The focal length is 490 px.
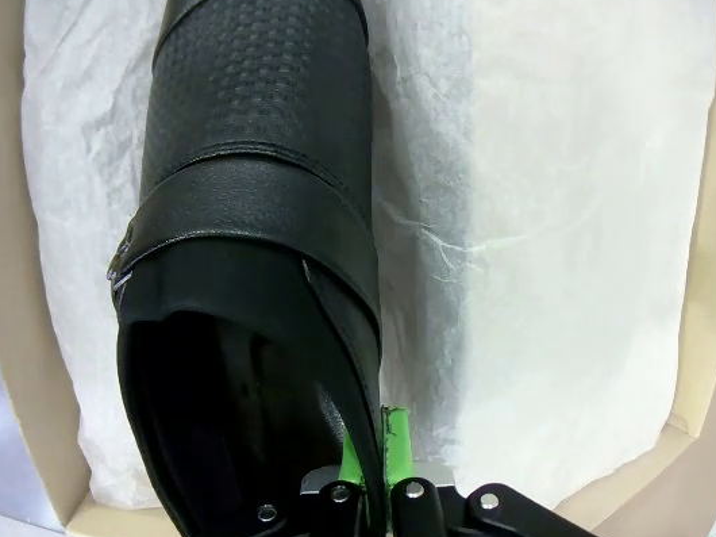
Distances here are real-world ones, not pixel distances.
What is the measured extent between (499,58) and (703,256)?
225 millimetres

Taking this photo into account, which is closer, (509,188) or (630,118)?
(509,188)

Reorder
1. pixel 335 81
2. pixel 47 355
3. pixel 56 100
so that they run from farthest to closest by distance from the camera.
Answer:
pixel 47 355 → pixel 56 100 → pixel 335 81

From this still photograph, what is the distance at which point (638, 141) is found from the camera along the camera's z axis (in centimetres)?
20.3

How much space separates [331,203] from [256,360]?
49mm

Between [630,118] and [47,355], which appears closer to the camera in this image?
[630,118]

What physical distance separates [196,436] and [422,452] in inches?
4.03

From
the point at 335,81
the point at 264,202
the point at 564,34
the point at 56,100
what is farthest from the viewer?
the point at 56,100

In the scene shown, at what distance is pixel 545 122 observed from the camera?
0.16 meters

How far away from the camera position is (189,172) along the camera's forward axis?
104 mm

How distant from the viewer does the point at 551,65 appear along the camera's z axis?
15.9cm

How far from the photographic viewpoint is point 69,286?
0.21 metres

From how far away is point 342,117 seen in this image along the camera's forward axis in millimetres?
123

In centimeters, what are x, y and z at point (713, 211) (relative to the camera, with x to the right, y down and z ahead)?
(22.7, -3.9, 25.6)

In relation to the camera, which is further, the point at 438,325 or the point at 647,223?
the point at 647,223

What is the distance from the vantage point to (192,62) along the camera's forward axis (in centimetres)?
11.6

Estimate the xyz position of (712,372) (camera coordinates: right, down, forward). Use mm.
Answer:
(244, 71, 272)

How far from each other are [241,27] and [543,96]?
0.11m

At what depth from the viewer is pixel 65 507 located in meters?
0.22

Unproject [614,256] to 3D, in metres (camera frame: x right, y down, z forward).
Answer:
(0.121, -0.007, 0.212)

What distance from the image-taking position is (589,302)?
0.680 feet

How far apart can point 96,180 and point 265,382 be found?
0.13 m

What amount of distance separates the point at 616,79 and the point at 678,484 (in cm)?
36.7
